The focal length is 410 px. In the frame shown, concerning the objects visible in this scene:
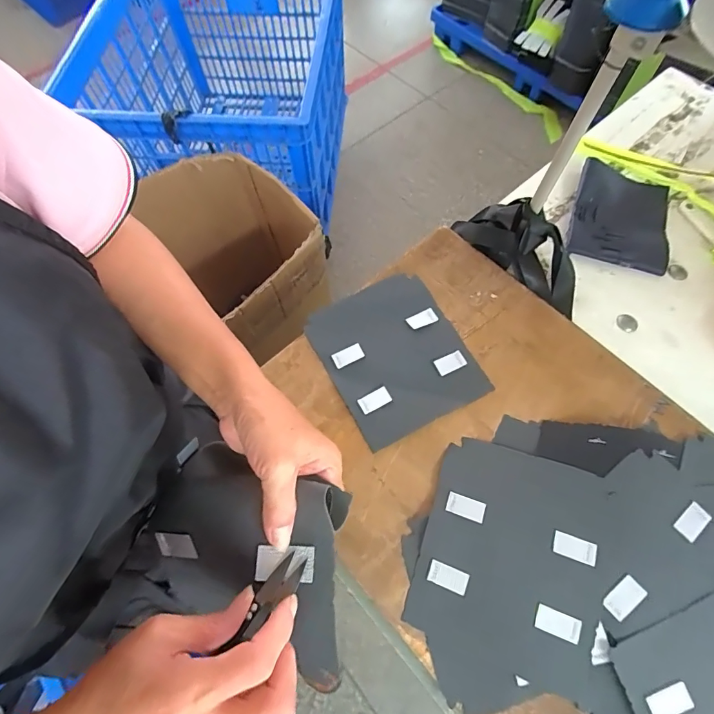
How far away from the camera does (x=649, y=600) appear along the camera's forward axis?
371mm

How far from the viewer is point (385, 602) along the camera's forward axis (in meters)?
0.403

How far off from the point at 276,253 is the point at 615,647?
108.9 cm

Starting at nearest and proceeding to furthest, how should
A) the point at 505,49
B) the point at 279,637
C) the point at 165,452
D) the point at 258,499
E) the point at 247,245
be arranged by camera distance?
1. the point at 279,637
2. the point at 258,499
3. the point at 165,452
4. the point at 247,245
5. the point at 505,49

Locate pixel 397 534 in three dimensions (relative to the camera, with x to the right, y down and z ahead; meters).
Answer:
(0.042, 0.184, 0.424)

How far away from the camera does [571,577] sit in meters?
0.384

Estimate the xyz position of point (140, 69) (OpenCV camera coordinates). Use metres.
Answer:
(-0.857, -1.138, 1.623)

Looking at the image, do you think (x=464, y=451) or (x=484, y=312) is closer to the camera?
(x=464, y=451)

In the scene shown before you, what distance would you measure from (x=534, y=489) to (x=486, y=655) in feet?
0.520

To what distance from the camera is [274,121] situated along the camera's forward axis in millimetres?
966

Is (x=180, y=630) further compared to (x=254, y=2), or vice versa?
(x=254, y=2)

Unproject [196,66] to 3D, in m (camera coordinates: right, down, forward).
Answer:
(-0.793, -1.441, 2.028)

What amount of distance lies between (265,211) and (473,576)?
97.4 cm

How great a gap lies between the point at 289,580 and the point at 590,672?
30.9cm

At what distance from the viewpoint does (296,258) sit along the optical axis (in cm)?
80.9

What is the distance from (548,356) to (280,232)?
0.843 metres

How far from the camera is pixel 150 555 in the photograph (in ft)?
1.092

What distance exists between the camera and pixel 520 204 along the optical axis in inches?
20.80

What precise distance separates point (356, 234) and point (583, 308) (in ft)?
4.227

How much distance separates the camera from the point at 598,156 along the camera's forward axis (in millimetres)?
629

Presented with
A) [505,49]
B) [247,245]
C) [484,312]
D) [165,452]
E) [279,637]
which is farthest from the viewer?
[505,49]

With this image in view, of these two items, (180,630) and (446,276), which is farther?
(446,276)

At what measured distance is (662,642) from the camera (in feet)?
1.187
